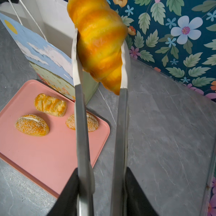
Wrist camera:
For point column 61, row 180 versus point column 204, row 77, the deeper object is point column 204, row 77.
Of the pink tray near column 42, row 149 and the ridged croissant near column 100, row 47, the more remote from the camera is the pink tray.
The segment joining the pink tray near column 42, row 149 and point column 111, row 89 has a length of 39.3 cm.
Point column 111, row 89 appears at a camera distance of 13.0 cm.
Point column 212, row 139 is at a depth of 49.9 cm.
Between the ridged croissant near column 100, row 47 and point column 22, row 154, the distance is 44.9 cm.
